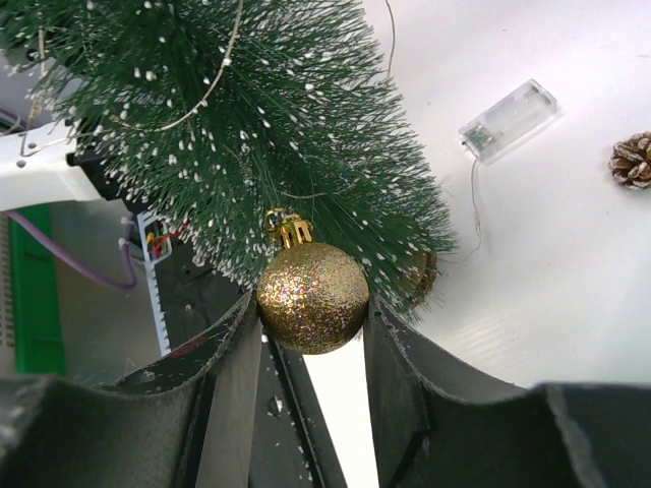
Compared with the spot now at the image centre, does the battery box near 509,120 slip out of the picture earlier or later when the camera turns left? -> Earlier.
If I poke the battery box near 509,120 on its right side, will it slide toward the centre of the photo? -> Yes.
